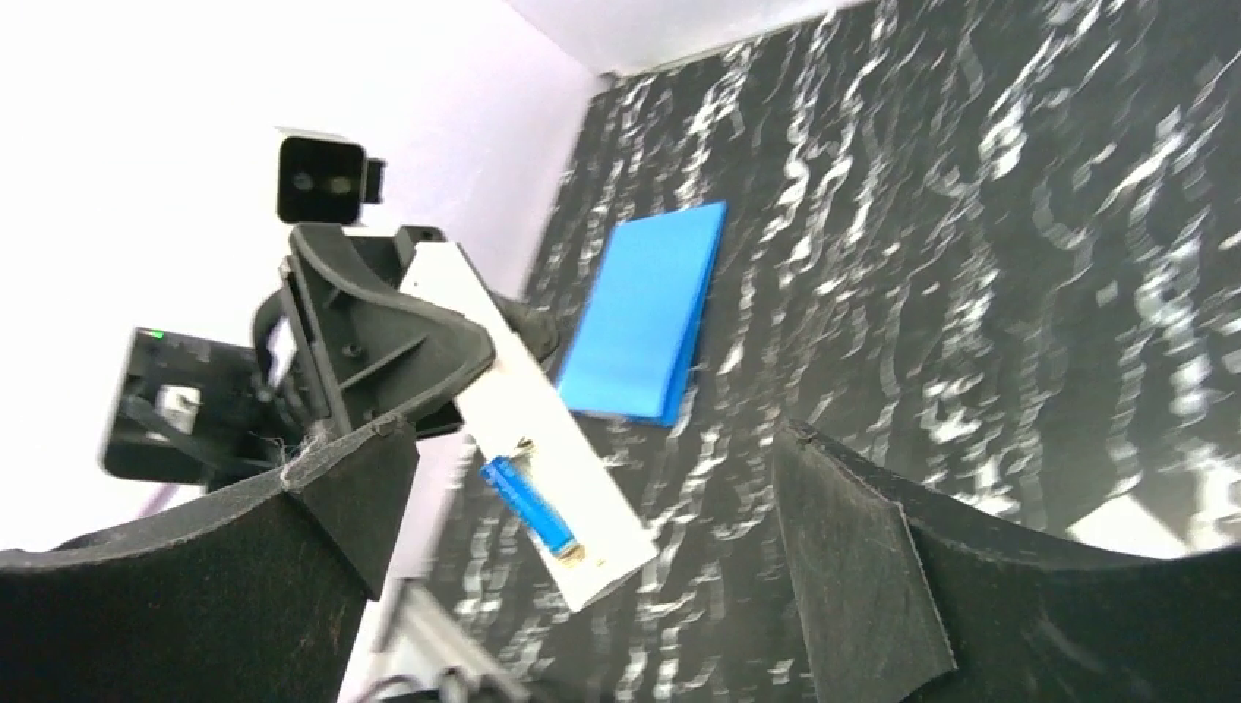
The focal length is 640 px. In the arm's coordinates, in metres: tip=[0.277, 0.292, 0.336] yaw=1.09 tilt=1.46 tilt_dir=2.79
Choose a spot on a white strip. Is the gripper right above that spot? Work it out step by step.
White strip: pixel (510, 406)
Going straight down, the gripper lands at: (1056, 591)
Offset right in the picture ≈ -0.072 m
Offset up in the picture ≈ 0.040 m
Picture right, in the arm's axes = (cos(yaw), sin(yaw)) = (cos(1.09), sin(1.09)) = (0.462, 0.887)
Picture up, in the arm's axes = (-sin(yaw), cos(yaw)) = (-0.887, 0.462)
Move = offset right × picture right + offset up × picture up = -0.072 × (0.462, 0.887) + 0.040 × (-0.887, 0.462) = (-0.069, -0.045) m
Goal = tip + move = (0.277, 0.292) + (-0.069, -0.045) = (0.208, 0.247) m
Length of the move = √((-0.069)² + (-0.045)²) = 0.082 m
Lined up (within 0.02 m)? 0.082 ≥ 0.02, so no
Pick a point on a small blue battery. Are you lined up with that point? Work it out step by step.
Small blue battery: pixel (502, 475)
Going straight down, the gripper lands at: (1056, 591)
Offset right in the picture ≈ -0.080 m
Offset up in the picture ≈ 0.018 m
Picture right, in the arm's axes = (cos(yaw), sin(yaw)) = (cos(1.09), sin(1.09)) = (0.462, 0.887)
Picture up, in the arm's axes = (-sin(yaw), cos(yaw)) = (-0.887, 0.462)
Move = offset right × picture right + offset up × picture up = -0.080 × (0.462, 0.887) + 0.018 × (-0.887, 0.462) = (-0.053, -0.063) m
Goal = tip + move = (0.277, 0.292) + (-0.053, -0.063) = (0.224, 0.229) m
Length of the move = √((-0.053)² + (-0.063)²) = 0.082 m
Lined up (within 0.02 m)? 0.082 ≥ 0.02, so no
